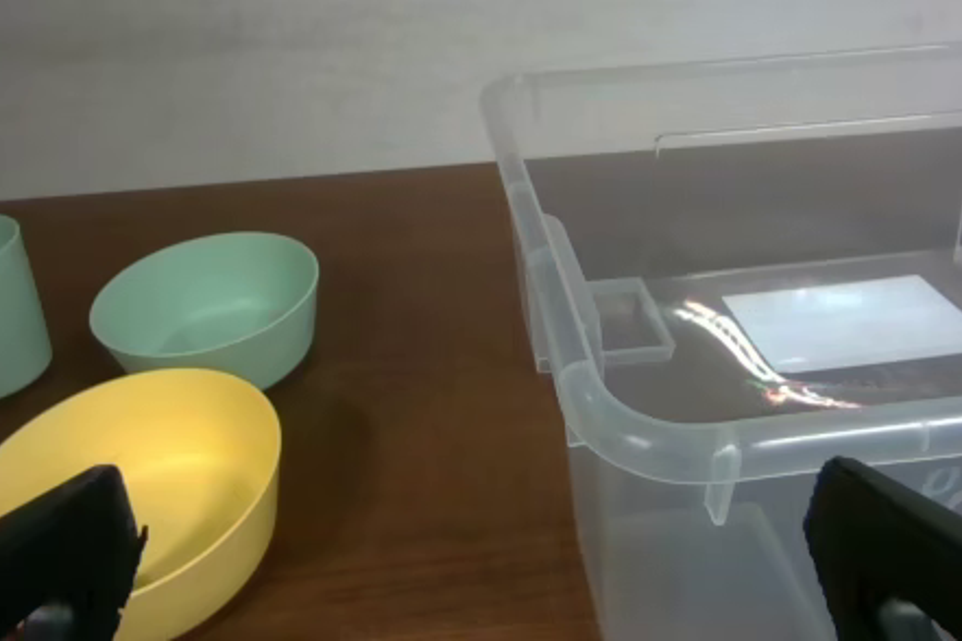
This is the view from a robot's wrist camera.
Determine if the yellow bowl at <179, 424> sits right or left of the container at <849, 236> in the picture.
Left.

Up or down: where is the container at <849, 236> in the image relative to the yellow bowl at <179, 424>?
Up.

